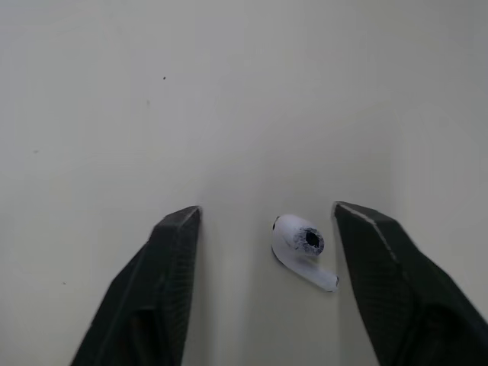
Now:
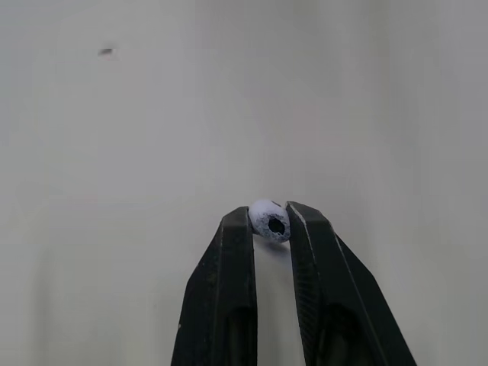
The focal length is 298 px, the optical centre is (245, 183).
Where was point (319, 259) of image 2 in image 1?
on the gripper
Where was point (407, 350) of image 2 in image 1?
on the gripper
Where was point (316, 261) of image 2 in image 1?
on the gripper
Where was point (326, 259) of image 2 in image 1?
on the gripper
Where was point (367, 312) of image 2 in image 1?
on the gripper
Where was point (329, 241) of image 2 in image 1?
on the gripper
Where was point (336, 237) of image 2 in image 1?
on the gripper
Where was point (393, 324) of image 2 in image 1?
on the gripper
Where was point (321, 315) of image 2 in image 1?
on the gripper
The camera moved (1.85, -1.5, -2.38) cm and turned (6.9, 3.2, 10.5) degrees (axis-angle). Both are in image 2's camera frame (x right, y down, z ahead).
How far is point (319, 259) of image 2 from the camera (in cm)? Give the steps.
In image 1: it moves with the camera, so can't triangulate
Estimated depth ≈ 6.8 cm
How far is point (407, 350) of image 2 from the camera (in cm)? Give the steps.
In image 1: it moves with the camera, so can't triangulate
Estimated depth ≈ 5.4 cm
